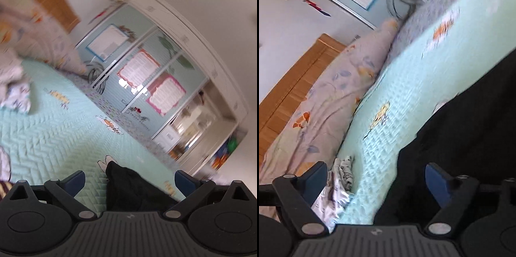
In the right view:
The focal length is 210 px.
depth at the floral duvet @ (325, 106): 99.1 centimetres
the wooden headboard @ (276, 114) camera distance: 134.1 centimetres
the point at (278, 61) vs the point at (292, 196) closest: the point at (292, 196)
z offset the point at (282, 4) from the point at (476, 23): 150.0 centimetres
the point at (360, 91) distance to camera: 108.0 centimetres
distance camera to the point at (415, 121): 37.6 centimetres
3D dist the point at (476, 23) to the point at (292, 196): 42.6 centimetres
the point at (350, 88) distance from lens: 106.3 centimetres
